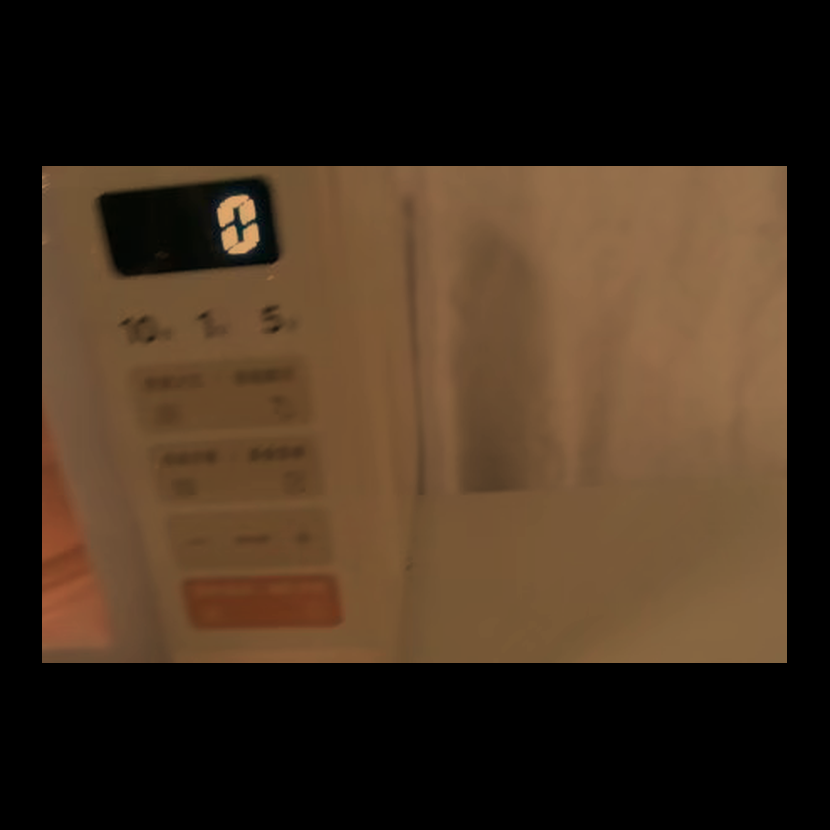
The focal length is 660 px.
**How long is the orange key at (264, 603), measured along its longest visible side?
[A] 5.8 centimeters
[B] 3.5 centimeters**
A

